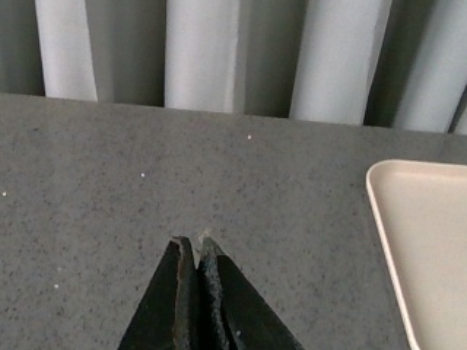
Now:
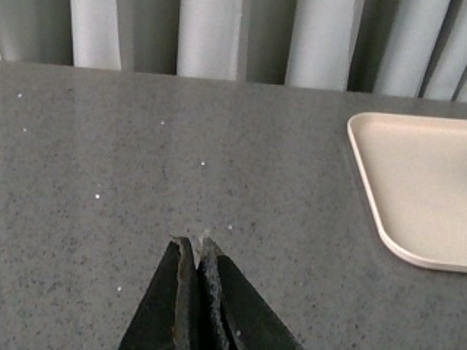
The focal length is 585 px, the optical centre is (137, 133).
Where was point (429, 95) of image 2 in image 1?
[462, 130]
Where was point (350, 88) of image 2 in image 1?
[368, 122]
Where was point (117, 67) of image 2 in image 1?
[93, 98]
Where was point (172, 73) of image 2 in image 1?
[158, 105]
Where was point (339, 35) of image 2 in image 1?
[355, 64]
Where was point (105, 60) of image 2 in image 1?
[79, 90]
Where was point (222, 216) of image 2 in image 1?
hidden
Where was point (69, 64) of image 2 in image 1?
[38, 95]
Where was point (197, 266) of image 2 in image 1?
on the gripper
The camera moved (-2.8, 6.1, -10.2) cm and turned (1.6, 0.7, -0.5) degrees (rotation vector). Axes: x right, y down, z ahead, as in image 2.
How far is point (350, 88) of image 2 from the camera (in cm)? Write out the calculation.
Same point in image 1: (368, 122)
Lens distortion: small
With the camera's turn undone = (368, 122) rotated by (-1.6, -0.7, 0.5) degrees = (360, 140)
Disparity in y = 140 − 88 = 52 px
Pixels from centre = 140 − 133 = 7 px
Depth = (focal length × move down − pixels from centre × move ahead) ÷ disparity = (585 × 6.1 − 7 × (-10.2)) ÷ 52 = (3568.5 − (-71.4)) ÷ 52 = 3639.9 ÷ 52 = 70.0 cm
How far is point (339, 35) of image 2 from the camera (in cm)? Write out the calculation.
Same point in image 1: (355, 64)
Lens distortion: small
With the camera's turn undone = (355, 64) rotated by (-1.6, -0.7, 0.5) degrees = (347, 83)
Disparity in y = 83 − 35 = 48 px
Pixels from centre = 83 − 133 = -50 px
Depth = (focal length × move down − pixels from centre × move ahead) ÷ disparity = (585 × 6.1 − (-50) × (-10.2)) ÷ 48 = (3568.5 − 510) ÷ 48 = 3058.5 ÷ 48 = 63.7 cm
